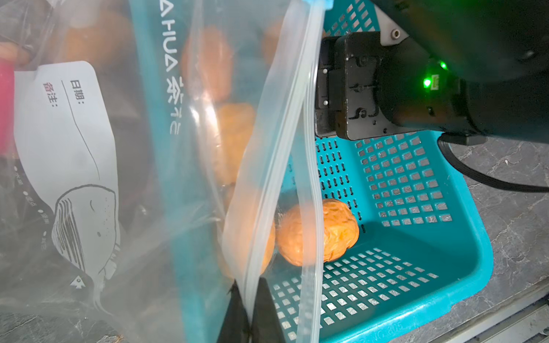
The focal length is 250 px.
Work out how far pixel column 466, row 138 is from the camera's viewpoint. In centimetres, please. 14.2 centimetres.
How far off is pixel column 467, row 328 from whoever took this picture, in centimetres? 34.0 centimetres.
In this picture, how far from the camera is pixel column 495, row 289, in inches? 14.2 inches.
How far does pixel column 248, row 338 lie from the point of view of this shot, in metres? 0.073 metres.
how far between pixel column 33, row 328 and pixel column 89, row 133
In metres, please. 0.196 metres.
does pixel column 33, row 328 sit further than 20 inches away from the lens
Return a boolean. False
